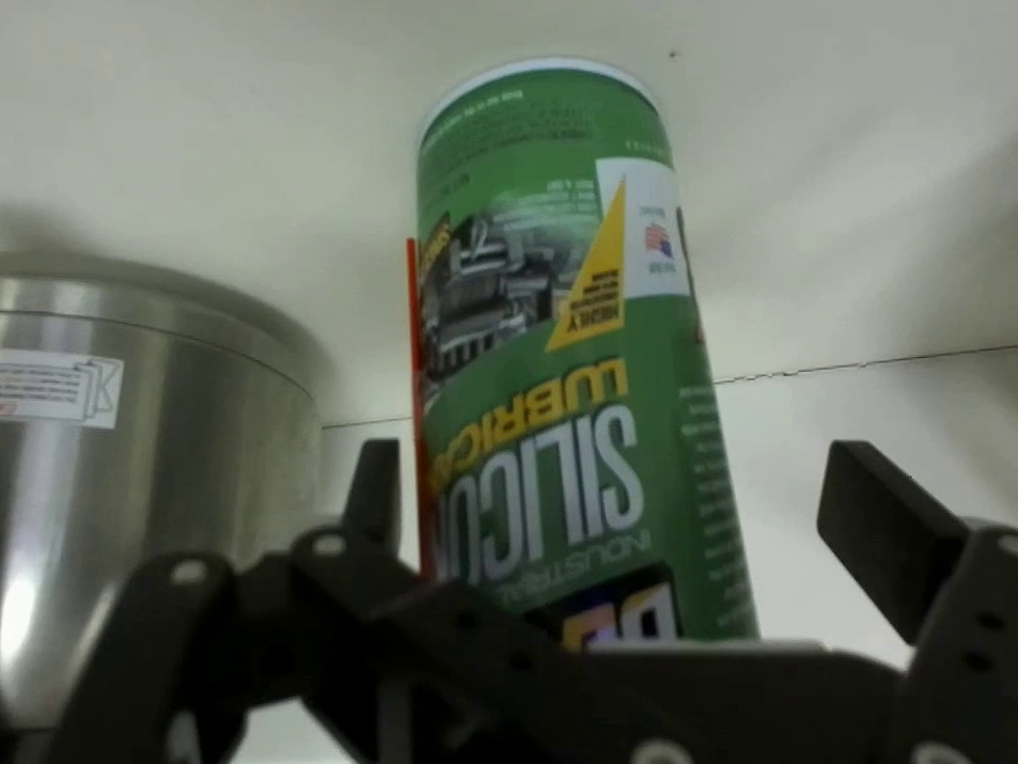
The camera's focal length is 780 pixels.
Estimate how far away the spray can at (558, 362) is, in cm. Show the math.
Real size ≈ 6.1 cm
Opposite edges: (414, 387), (704, 338)
Apparent size = √((704 − 414)² + (387 − 338)²) = 294 px
Depth = focal length × real size ÷ apparent size = 780 × 6.1 ÷ 294 = 16.2 cm
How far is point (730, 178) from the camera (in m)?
0.221
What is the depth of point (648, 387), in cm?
14.6
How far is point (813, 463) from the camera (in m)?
0.344
